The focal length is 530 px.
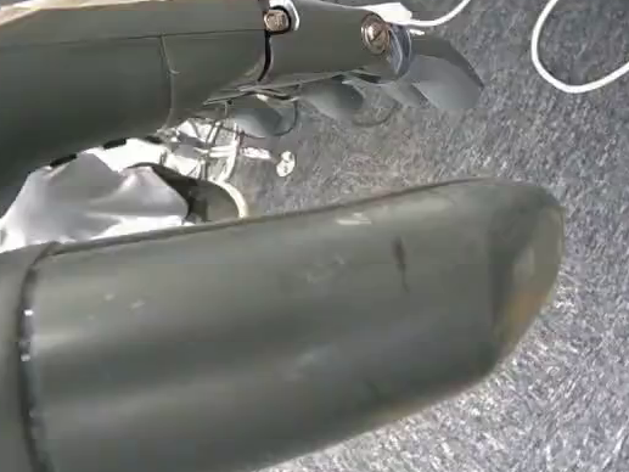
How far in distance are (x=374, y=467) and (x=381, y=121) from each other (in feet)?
1.736

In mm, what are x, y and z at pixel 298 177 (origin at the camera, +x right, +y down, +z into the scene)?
(-28, -109, 967)

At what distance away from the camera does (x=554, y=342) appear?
593 mm

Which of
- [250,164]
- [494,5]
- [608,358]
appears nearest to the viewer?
[608,358]

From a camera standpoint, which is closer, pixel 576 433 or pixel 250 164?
pixel 576 433

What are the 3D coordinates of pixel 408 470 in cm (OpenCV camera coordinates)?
(12.2, 30.6, 67.8)

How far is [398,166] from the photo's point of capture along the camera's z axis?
81.6 cm

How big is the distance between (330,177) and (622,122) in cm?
45.9

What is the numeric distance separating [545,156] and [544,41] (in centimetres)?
16.5

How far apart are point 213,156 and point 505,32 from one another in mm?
623

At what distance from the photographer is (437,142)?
0.777 metres

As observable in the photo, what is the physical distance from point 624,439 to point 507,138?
15.30 inches

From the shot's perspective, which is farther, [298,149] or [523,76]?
[298,149]

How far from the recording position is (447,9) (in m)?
0.820

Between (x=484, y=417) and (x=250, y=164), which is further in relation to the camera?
(x=250, y=164)

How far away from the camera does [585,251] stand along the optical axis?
592 mm

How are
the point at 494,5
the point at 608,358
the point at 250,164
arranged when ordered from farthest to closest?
the point at 250,164 → the point at 494,5 → the point at 608,358

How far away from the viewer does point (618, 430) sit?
52.7 cm

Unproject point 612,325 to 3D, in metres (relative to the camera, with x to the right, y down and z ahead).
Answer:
(0.324, 0.097, 0.555)

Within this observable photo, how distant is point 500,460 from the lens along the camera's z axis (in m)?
0.600

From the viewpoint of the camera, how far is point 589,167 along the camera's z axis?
611mm

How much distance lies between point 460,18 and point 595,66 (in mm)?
239

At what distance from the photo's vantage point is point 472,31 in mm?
777
